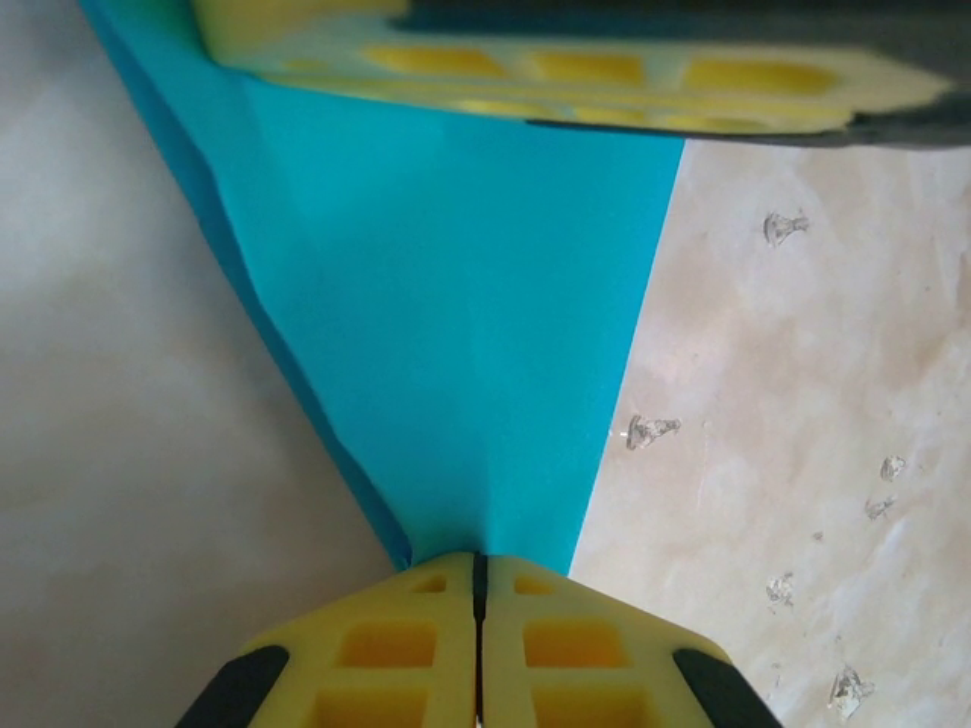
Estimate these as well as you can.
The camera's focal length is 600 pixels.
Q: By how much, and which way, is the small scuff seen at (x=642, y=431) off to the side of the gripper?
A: 1.2 inches right
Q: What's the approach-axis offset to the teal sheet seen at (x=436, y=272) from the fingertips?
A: 0.6 inches
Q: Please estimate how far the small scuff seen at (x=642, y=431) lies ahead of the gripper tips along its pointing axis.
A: 1.0 inches
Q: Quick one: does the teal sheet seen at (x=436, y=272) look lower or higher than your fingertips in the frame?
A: higher
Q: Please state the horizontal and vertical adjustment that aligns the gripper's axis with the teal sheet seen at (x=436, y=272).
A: 0.3 inches left, 1.8 inches up
